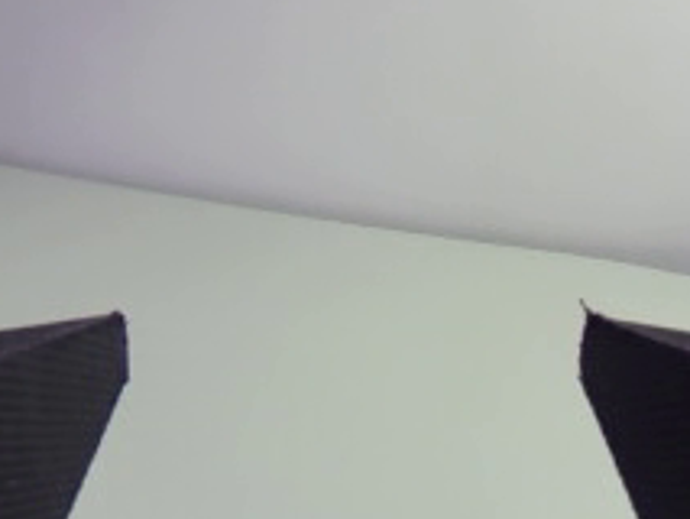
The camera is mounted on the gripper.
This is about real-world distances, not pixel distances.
the spot at (516, 355) / the spot at (445, 150) distance - 29.9 cm
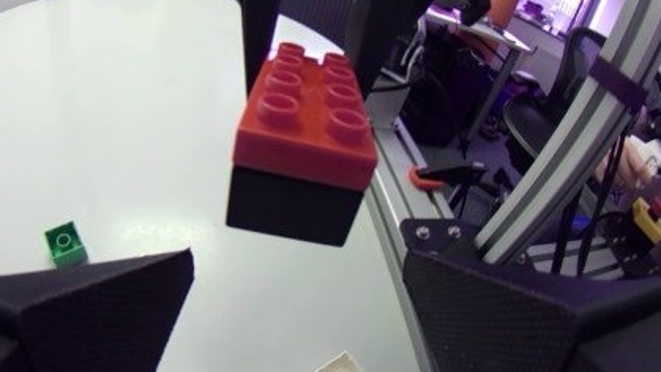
the spot at (49, 73) / the spot at (485, 369) distance - 61.1 cm
